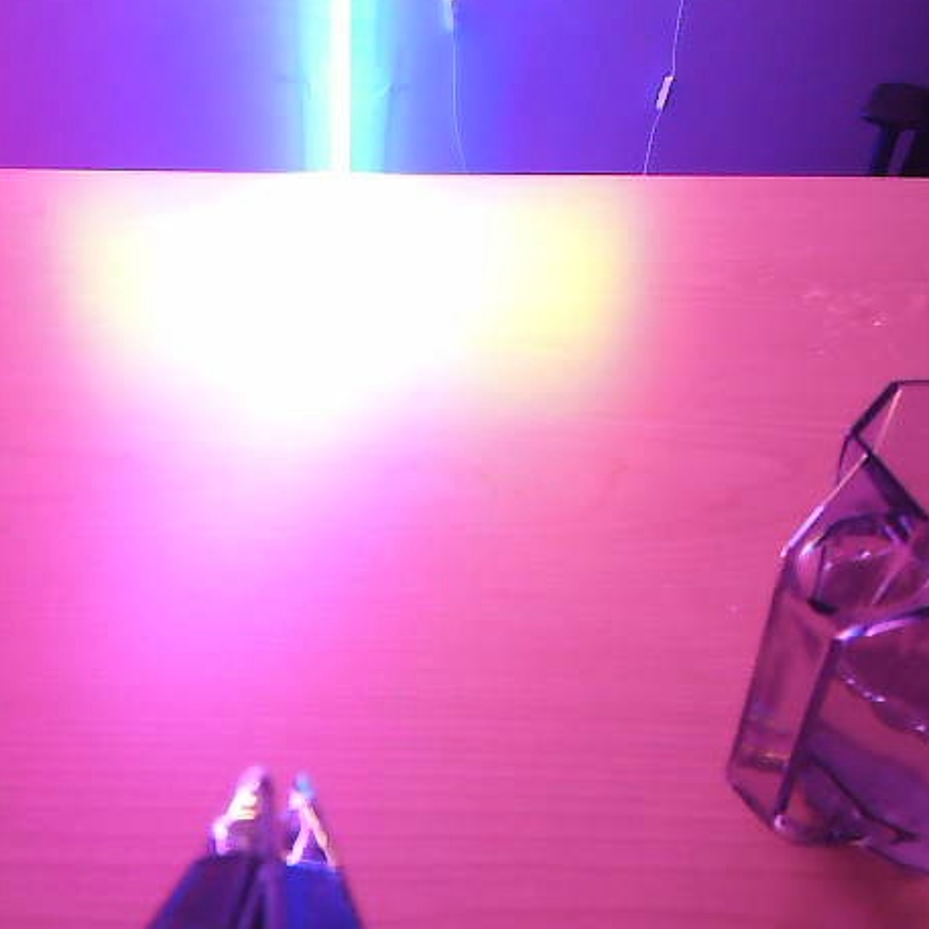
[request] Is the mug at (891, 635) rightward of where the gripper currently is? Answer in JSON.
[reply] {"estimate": true}
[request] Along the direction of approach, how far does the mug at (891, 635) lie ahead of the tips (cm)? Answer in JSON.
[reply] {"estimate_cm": 7.2}
